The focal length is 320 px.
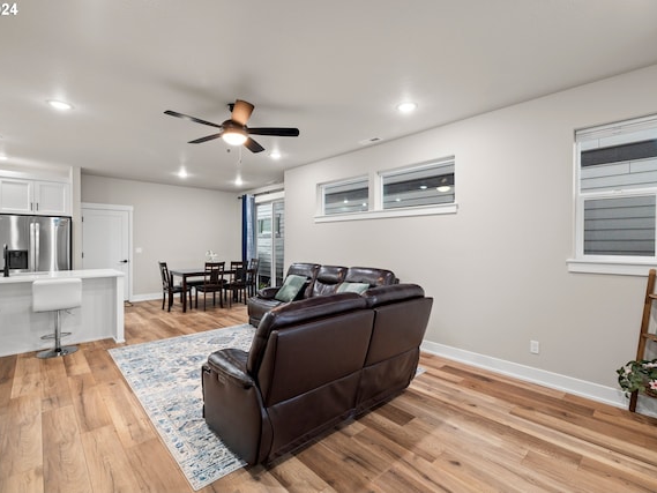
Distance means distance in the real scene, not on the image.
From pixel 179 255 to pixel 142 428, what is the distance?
644 centimetres

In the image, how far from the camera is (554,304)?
306 cm

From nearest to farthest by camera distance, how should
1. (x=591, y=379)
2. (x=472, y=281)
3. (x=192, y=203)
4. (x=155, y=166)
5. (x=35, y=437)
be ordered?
(x=35, y=437)
(x=591, y=379)
(x=472, y=281)
(x=155, y=166)
(x=192, y=203)

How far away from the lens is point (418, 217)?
418 centimetres

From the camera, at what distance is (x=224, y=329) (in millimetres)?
5019

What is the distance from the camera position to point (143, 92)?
3.16 metres

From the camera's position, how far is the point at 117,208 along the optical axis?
7249mm

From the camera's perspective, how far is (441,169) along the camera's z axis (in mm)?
4134

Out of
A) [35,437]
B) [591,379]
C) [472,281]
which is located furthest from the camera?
[472,281]

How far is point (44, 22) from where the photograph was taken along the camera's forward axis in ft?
7.10

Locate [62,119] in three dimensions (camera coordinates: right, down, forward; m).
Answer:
(-3.12, -1.49, 3.84)

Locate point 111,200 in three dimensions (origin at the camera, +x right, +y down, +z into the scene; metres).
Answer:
(-4.82, -1.03, 7.23)

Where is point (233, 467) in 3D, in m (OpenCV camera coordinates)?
(-0.58, 1.35, 1.97)

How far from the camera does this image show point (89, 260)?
7.02 metres

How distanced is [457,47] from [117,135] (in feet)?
14.3

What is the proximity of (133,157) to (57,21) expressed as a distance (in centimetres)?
373

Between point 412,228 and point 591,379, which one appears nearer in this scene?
point 591,379

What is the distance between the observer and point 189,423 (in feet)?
8.04

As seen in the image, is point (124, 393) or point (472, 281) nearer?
point (124, 393)

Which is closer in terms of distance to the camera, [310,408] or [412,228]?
[310,408]

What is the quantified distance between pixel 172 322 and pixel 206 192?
13.9 ft

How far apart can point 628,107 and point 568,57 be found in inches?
30.5

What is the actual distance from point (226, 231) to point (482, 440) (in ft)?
26.5
